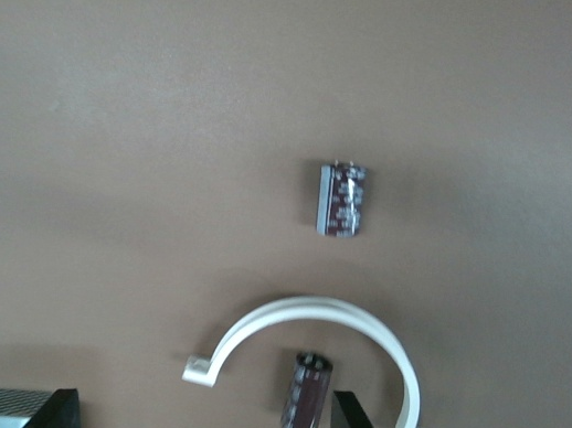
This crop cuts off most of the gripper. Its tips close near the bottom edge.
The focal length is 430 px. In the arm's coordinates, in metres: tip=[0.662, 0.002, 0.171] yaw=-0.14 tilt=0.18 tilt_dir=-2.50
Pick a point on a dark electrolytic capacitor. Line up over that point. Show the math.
Dark electrolytic capacitor: at (300, 413)
Spot straight below the gripper: (247, 283)
Gap right in the picture ≈ 0.041 m
Gap up in the picture ≈ -0.096 m
Picture right, in the arm's axes = (cos(yaw), sin(yaw)) = (cos(-0.14), sin(-0.14)) = (0.990, -0.140)
Picture up, in the arm's axes = (-sin(yaw), cos(yaw)) = (0.140, 0.990)
Move = gap right × picture right + gap up × picture up = 0.041 × (0.990, -0.140) + (-0.096) × (0.140, 0.990) = (0.027, -0.101) m
New position = tip + move = (0.662, 0.002) + (0.027, -0.101) = (0.689, -0.099) m
Distance to move = √(0.027² + (-0.101)²) = 0.105 m
Lined up to begin with (within 0.02 m)? 0.105 ≥ 0.02, so no
